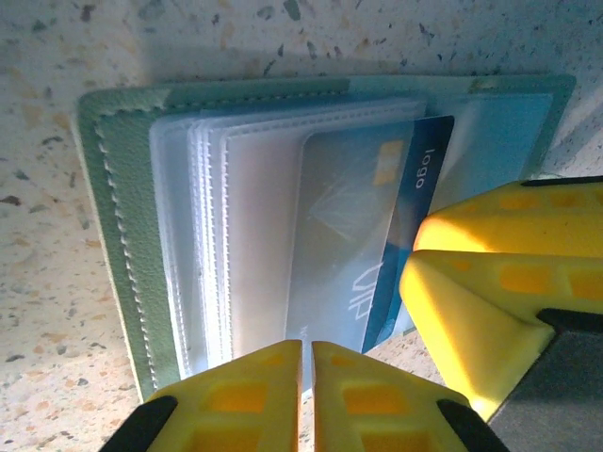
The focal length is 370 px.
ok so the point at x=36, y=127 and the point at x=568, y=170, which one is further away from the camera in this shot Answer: point at x=568, y=170
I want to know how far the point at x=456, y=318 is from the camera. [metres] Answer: 0.085
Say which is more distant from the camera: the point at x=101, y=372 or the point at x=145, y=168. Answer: point at x=101, y=372
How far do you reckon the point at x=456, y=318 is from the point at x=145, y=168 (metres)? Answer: 0.074
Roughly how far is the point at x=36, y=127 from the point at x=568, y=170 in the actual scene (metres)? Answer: 0.216
